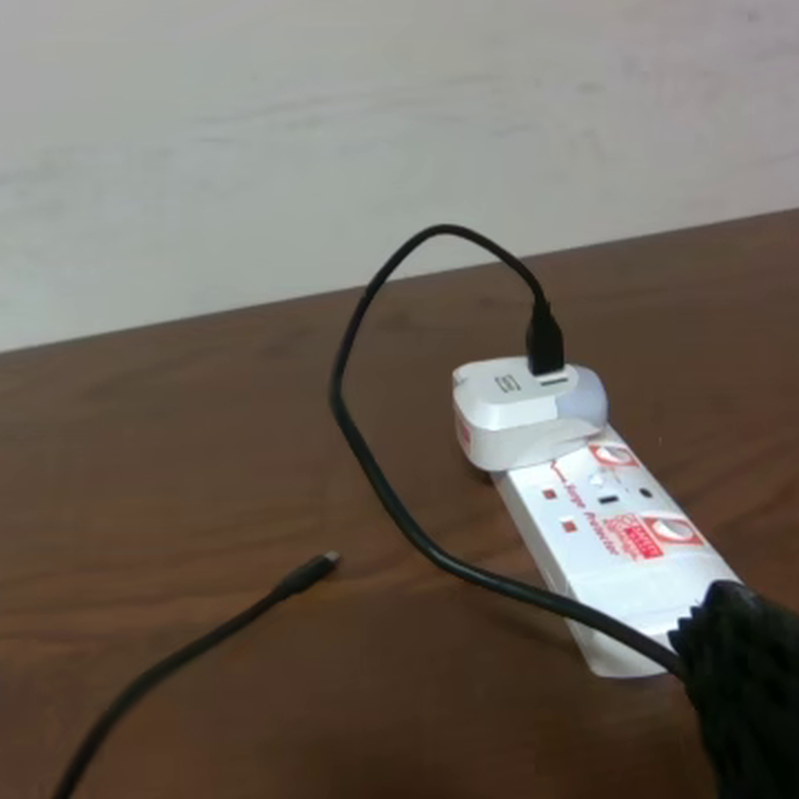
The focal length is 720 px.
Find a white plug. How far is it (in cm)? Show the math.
Location: (527, 418)
Edge pixels: (458, 421), (607, 399)
Apparent span = sqrt((607 - 458)**2 + (421 - 399)**2) = 151 px
Physical span ~ 7.0 cm
Distance from the camera = focal length * physical span / apparent span = 720 * 7.0 / 151 = 33.4 cm
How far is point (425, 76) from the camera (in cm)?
53.8
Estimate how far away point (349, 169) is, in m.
0.566
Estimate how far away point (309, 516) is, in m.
0.376
